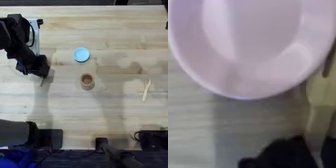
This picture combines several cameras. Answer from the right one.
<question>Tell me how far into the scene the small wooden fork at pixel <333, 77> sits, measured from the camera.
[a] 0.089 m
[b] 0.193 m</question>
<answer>b</answer>
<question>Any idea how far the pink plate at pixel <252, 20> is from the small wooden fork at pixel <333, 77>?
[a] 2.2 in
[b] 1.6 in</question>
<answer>a</answer>
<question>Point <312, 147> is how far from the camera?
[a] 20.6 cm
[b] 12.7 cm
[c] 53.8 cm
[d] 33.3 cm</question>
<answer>a</answer>
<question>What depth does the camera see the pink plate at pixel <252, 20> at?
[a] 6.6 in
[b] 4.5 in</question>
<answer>a</answer>
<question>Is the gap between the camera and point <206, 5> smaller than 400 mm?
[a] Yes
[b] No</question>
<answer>a</answer>
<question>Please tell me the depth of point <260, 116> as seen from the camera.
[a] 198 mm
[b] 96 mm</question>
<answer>a</answer>
